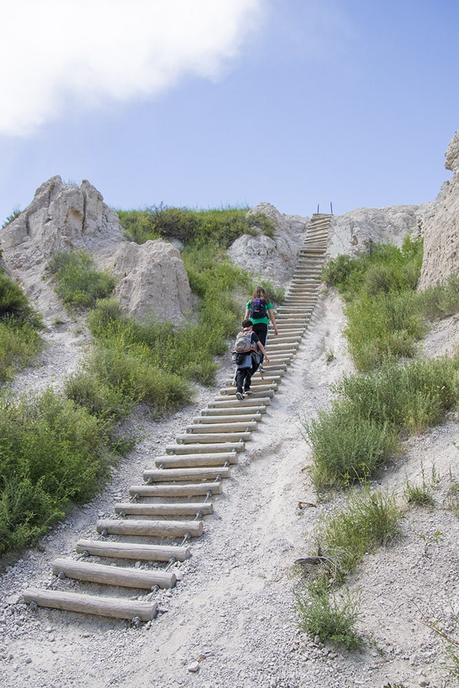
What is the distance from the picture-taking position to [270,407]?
9438 mm

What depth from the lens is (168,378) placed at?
396 inches

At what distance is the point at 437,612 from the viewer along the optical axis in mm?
4070

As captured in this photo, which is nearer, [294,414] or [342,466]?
[342,466]

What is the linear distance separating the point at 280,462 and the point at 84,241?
11462mm

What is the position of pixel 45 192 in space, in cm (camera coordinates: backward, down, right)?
(-1747, -505, -612)

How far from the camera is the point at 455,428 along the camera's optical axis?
6.30m

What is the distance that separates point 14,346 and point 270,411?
505 cm

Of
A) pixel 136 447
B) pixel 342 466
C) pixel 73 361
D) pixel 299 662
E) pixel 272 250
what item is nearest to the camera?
pixel 299 662

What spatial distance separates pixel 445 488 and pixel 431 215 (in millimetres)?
12688

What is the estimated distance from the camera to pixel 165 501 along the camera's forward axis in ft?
23.0

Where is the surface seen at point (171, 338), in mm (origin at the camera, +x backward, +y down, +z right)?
(-11984, -118, -1336)

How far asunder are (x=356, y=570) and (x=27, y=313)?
9.68 metres

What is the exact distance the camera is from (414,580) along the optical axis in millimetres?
4406

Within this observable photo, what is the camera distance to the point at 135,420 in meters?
9.10

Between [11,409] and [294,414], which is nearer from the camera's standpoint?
[11,409]

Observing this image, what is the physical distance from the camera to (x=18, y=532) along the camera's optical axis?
578 cm

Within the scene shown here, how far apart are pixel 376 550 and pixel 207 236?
52.5 ft

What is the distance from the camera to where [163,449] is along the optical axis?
859 cm

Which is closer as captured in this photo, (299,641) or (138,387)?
(299,641)

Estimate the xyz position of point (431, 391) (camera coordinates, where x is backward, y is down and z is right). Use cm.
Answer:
(-687, 63, 265)

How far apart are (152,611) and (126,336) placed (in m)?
7.45

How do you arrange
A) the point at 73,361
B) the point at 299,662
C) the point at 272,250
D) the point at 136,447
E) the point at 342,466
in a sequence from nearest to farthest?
the point at 299,662, the point at 342,466, the point at 136,447, the point at 73,361, the point at 272,250
